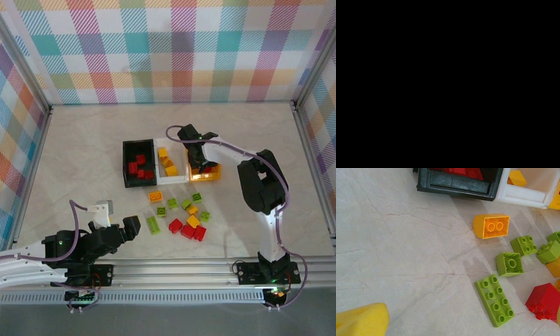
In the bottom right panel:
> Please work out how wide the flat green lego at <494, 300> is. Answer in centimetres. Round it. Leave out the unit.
3
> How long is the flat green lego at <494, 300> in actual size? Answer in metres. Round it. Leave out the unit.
0.06
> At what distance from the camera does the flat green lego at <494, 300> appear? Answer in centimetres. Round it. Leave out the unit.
22
